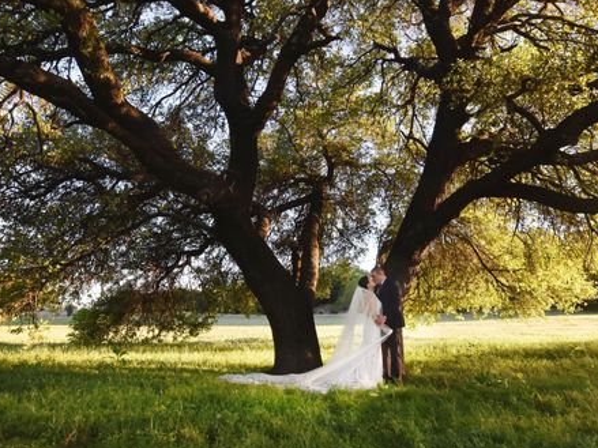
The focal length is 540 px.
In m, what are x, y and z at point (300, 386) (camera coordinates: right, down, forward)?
(0.04, 3.33, 11.30)

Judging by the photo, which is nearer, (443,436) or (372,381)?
(443,436)

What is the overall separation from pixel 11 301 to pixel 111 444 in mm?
6676

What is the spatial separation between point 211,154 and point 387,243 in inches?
229

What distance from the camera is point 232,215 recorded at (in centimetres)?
1151

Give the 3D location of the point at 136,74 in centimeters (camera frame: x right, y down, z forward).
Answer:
(-397, -369, 1320)

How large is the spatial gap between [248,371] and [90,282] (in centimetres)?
446

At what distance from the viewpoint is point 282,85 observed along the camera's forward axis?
38.3ft

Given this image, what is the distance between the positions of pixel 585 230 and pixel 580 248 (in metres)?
1.07

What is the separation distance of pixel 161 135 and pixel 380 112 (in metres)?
6.48

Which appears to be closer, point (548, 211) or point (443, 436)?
point (443, 436)

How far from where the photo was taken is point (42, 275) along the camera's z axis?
39.5 feet

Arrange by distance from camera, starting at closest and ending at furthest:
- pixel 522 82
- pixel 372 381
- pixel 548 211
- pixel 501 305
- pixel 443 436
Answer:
1. pixel 443 436
2. pixel 522 82
3. pixel 372 381
4. pixel 548 211
5. pixel 501 305

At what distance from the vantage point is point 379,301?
12.6m

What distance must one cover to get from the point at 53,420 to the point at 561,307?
17.4m

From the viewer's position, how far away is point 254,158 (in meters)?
12.5

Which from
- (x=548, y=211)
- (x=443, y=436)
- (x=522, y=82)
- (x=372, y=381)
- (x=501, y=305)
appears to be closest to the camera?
(x=443, y=436)

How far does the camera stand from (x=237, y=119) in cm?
1240

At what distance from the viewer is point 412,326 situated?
2032 cm

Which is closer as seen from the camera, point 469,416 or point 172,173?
point 469,416

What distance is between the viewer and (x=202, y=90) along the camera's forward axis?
14940mm

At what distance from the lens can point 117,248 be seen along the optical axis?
1374cm

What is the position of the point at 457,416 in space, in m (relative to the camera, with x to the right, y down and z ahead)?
(2.27, 2.74, 7.74)
